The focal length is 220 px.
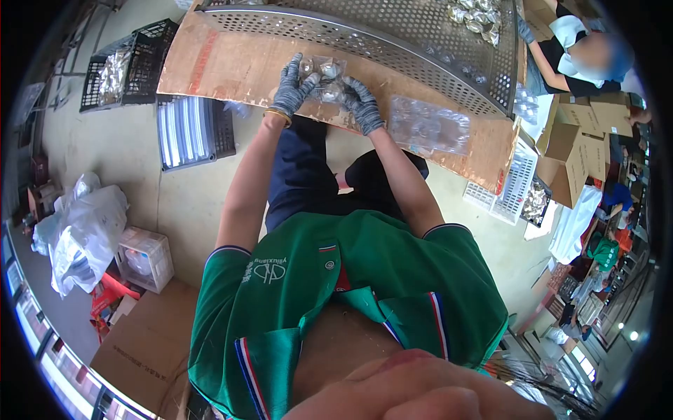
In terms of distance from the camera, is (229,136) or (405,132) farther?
(229,136)

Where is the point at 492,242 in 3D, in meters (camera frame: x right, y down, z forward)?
(1.264, 0.231, 1.385)

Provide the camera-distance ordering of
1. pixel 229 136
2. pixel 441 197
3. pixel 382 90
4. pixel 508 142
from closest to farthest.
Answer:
1. pixel 382 90
2. pixel 508 142
3. pixel 229 136
4. pixel 441 197

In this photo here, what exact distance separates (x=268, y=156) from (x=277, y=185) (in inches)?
5.08

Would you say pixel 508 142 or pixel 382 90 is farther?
pixel 508 142

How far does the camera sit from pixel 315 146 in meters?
0.498

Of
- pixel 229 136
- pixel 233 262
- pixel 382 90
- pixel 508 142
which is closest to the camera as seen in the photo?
pixel 233 262

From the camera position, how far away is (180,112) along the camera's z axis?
2.081ft

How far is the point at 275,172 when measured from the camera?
1.602ft

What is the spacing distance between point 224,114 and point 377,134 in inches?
30.12

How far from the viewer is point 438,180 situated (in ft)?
3.935

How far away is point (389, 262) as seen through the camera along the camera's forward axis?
0.236 metres

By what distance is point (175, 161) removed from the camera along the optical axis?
0.709 m

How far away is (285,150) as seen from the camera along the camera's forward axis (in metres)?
0.484

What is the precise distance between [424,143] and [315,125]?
27.9 cm

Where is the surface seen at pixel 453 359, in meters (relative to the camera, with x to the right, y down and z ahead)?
(0.111, 0.135, 0.144)

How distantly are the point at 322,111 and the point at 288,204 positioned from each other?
0.783ft

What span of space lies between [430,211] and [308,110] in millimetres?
356

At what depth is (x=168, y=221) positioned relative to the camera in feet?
3.489

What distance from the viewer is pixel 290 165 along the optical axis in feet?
1.580

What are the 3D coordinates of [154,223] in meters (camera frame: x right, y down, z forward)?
(-1.160, 0.064, 1.029)

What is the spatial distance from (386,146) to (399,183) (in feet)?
0.275

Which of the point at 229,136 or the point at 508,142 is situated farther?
the point at 229,136
